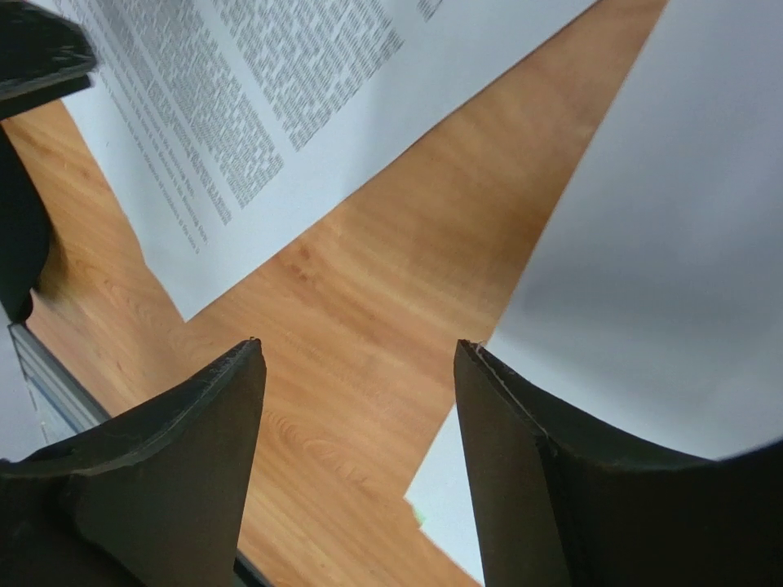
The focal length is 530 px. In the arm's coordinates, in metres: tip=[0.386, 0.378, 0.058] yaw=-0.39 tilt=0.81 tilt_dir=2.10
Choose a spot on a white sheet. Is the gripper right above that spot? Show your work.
White sheet: at (726, 220)
Spot straight below the gripper: (430, 306)
Offset right in the image ≈ 0.074 m
Offset up in the image ≈ 0.046 m
Image right, in the arm's axes = (cos(yaw), sin(yaw)) = (cos(-0.39), sin(-0.39)) = (0.925, -0.380)
Image up, in the arm's axes = (-sin(yaw), cos(yaw)) = (0.380, 0.925)
Move = offset right * image right + offset up * image up = 0.074 * (0.925, -0.380) + 0.046 * (0.380, 0.925) = (0.086, 0.014) m
Target = tip + move = (0.386, 0.378) + (0.086, 0.014) = (0.472, 0.392) m
Distance to move = sqrt(0.086^2 + 0.014^2) = 0.087 m
Lined up (within 0.02 m)? 0.087 >= 0.02, so no
